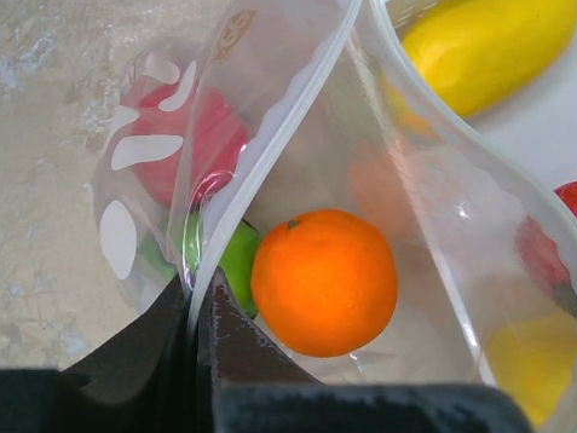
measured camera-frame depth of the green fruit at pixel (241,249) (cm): 28.2
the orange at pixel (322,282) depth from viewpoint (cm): 24.3
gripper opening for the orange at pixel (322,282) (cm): 7.2
